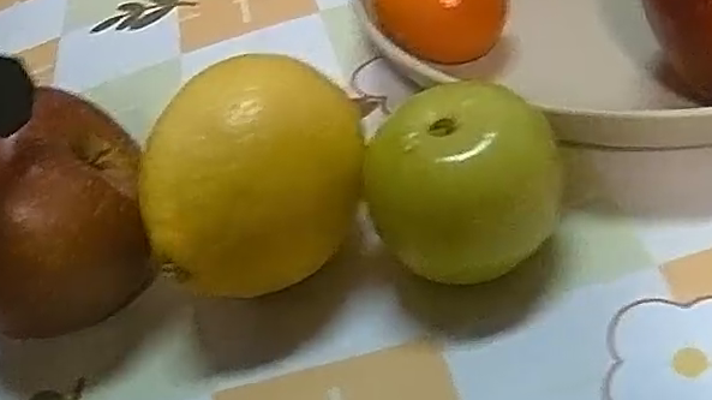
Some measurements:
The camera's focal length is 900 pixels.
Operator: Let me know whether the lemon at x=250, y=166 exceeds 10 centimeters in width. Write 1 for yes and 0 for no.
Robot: 0
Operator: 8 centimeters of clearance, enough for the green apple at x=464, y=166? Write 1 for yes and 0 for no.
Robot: 1
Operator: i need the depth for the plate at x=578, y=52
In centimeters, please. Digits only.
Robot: 26.8
